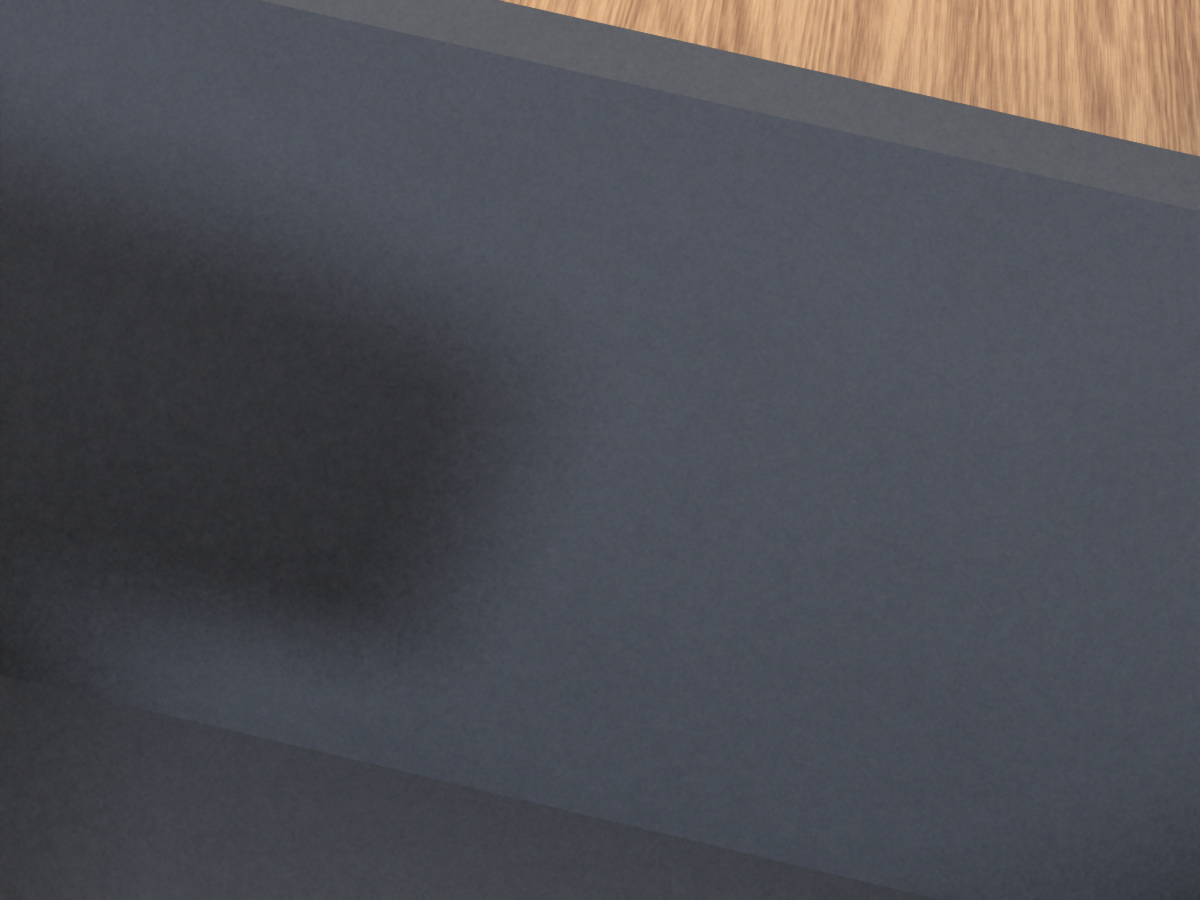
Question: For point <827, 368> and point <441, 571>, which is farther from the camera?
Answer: point <441, 571>

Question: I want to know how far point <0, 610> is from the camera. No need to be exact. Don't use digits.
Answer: twenty-nine centimetres

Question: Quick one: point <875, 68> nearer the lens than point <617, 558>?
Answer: no

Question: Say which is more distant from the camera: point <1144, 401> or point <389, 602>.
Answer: point <389, 602>

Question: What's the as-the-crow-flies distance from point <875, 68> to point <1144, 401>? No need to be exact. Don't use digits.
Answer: twenty-seven centimetres

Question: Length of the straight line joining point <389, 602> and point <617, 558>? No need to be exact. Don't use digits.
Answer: four centimetres

